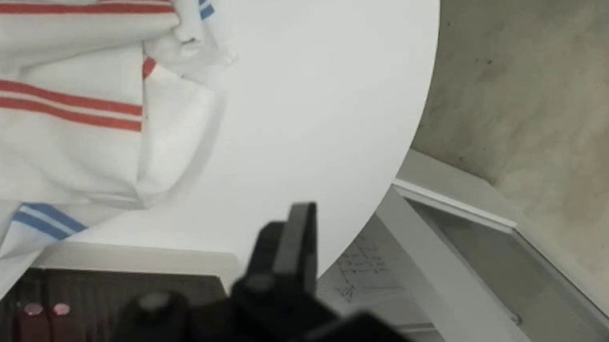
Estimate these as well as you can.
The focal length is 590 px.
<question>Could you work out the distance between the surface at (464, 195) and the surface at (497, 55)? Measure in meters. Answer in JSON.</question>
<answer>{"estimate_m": 0.451}</answer>
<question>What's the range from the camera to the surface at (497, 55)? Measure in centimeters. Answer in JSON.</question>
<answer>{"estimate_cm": 174.2}</answer>
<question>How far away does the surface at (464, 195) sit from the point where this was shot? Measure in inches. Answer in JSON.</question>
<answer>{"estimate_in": 65.4}</answer>
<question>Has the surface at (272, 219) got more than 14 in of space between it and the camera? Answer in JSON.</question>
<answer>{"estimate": true}</answer>
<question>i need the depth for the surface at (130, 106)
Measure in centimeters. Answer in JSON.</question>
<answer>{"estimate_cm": 54.6}</answer>
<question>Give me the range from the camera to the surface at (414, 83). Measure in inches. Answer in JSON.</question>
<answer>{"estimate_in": 29.7}</answer>
